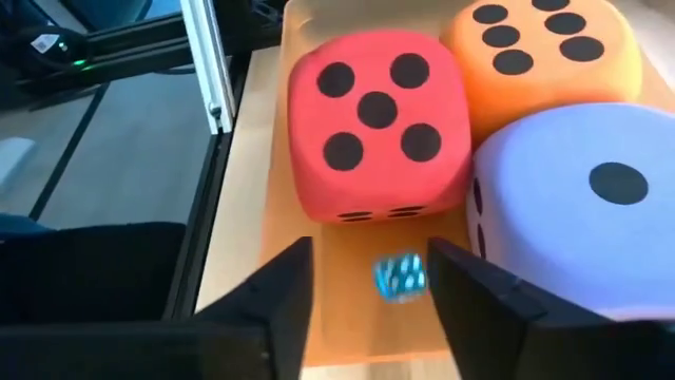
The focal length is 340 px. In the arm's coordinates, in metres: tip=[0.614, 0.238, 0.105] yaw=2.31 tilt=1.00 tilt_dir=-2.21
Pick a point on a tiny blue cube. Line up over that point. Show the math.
Tiny blue cube: pixel (399, 277)
Spot straight below the gripper: (391, 275)
Offset right in the picture ~ 0.002 m
Offset up in the picture ~ -0.002 m
Picture right, in the arm's axes = (cos(yaw), sin(yaw)) = (cos(2.31), sin(2.31)) = (-0.674, 0.739)
Picture up, in the arm's axes = (-sin(yaw), cos(yaw)) = (-0.739, -0.674)
Move = offset right * picture right + offset up * picture up = 0.002 * (-0.674, 0.739) + (-0.002) * (-0.739, -0.674) = (0.000, 0.003) m
New position = tip + move = (0.614, 0.238) + (0.000, 0.003) = (0.614, 0.241) m
Distance to move = sqrt(0.000**2 + 0.003**2) = 0.003 m
Lined up to begin with (within 0.02 m)? 0.003 < 0.02, so yes
